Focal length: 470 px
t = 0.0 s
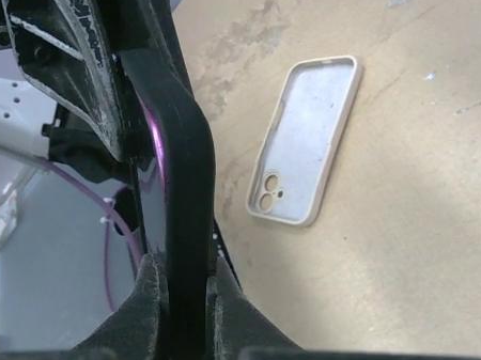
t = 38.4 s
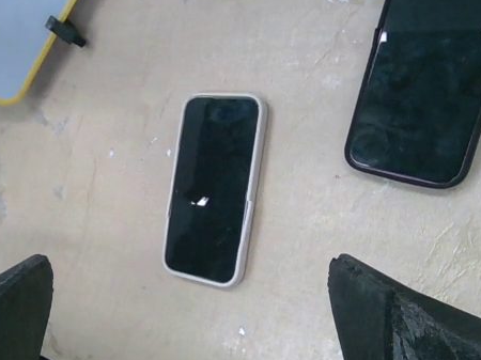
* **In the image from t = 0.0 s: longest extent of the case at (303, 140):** 15.6 cm
